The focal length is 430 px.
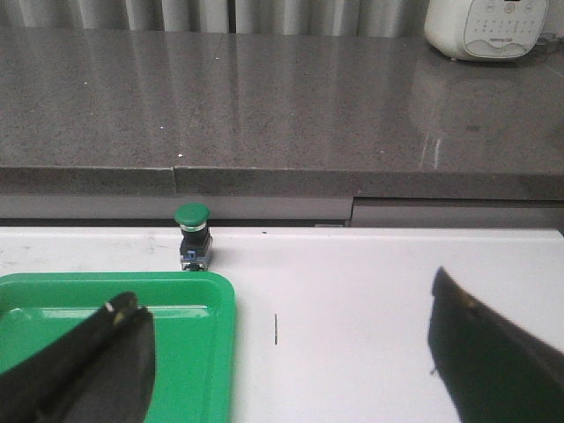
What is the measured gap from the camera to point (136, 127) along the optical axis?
0.61 metres

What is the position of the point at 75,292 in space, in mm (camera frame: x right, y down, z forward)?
(-212, 94, 454)

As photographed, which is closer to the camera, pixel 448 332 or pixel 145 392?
pixel 448 332

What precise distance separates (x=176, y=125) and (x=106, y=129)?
0.09 meters

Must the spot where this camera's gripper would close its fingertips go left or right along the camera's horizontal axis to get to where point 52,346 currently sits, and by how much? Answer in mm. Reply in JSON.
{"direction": "left", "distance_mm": 48}

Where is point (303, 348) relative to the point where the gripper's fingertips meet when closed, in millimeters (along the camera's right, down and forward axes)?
(21, 112, 310)

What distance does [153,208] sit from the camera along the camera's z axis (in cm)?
56.7

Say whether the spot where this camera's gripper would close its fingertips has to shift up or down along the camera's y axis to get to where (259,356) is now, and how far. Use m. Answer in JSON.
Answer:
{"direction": "down", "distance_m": 0.117}

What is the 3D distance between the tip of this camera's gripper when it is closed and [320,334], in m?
0.34

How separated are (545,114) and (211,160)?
1.737 ft

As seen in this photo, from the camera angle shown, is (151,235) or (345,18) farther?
(345,18)

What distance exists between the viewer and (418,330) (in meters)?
0.45

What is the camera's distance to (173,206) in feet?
1.85

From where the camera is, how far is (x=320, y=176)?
53.1cm

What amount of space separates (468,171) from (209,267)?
33.5 cm

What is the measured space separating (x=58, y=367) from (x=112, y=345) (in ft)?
0.06

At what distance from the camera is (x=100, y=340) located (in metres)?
0.09

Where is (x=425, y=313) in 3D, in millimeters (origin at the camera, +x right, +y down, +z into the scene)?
(156, 119, 465)

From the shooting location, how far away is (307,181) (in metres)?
0.53

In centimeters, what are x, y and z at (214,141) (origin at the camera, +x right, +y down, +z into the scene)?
(-8.7, -8.0, 58.1)

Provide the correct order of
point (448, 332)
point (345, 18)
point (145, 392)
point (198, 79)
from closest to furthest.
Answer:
point (448, 332) → point (145, 392) → point (198, 79) → point (345, 18)

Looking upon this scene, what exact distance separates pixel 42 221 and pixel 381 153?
1.492 feet

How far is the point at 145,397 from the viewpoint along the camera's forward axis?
5.51 inches

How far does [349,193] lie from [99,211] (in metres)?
0.33

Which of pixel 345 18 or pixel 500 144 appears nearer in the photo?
pixel 500 144

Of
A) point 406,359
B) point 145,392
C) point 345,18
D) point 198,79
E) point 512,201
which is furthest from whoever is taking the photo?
point 345,18

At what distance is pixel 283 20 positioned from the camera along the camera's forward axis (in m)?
1.09
